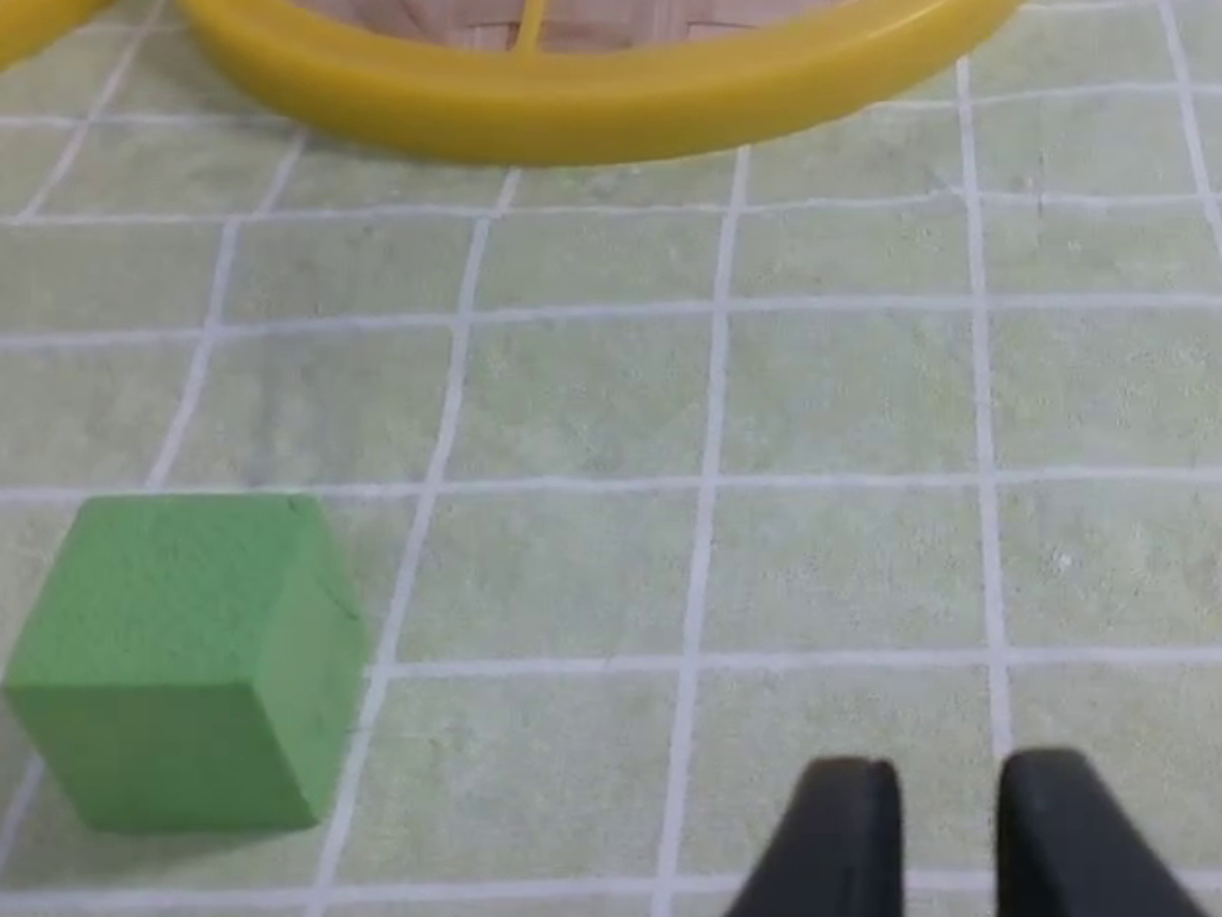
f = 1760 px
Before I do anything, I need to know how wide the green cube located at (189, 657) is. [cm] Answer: 5.1 centimeters
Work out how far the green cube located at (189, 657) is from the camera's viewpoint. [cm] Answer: 23.9 centimeters
